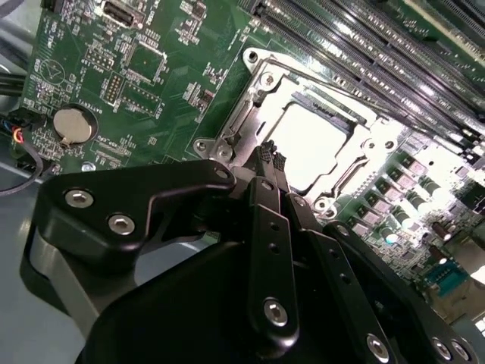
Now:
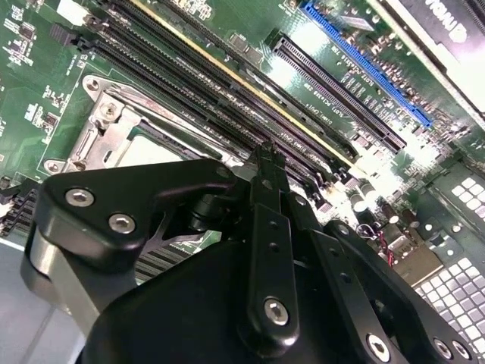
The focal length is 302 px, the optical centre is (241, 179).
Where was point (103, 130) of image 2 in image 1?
[258, 102]
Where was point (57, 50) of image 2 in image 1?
[223, 26]
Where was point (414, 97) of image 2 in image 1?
out of view
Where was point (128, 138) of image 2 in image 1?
[283, 107]
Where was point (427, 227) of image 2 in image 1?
out of view
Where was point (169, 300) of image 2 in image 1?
on the gripper
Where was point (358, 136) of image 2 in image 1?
out of view
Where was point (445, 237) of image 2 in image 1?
out of view
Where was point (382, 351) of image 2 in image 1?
on the gripper
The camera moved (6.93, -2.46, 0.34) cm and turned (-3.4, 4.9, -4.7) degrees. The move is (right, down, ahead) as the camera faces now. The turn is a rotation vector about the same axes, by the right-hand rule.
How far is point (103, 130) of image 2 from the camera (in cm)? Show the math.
Same point in image 1: (258, 102)
Lens distortion: small
Corrected for the turn = (258, 102) rotated by (3.4, -4.9, 4.7) degrees = (239, 83)
Parallax in x = 239 - 103 = 136 px
Pixels from centre = 239 - 241 = -2 px
Depth = (focal length × move right - pixels from centre × move ahead) / parallax = (302 × 6.93 - (-2) × 0.34) / 136 = (2092.86 - (-0.68)) / 136 = 2093.54 / 136 = 15.4 cm
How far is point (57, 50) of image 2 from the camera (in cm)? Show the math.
Same point in image 1: (223, 26)
Lens distortion: small
Corrected for the turn = (223, 26) rotated by (3.4, -4.9, 4.7) degrees = (210, -1)
Parallax in x = 210 - 57 = 153 px
Pixels from centre = 210 - 241 = -31 px
Depth = (focal length × move right - pixels from centre × move ahead) / parallax = (302 × 6.93 - (-31) × 0.34) / 153 = (2092.86 - (-10.54)) / 153 = 2103.4 / 153 = 13.7 cm
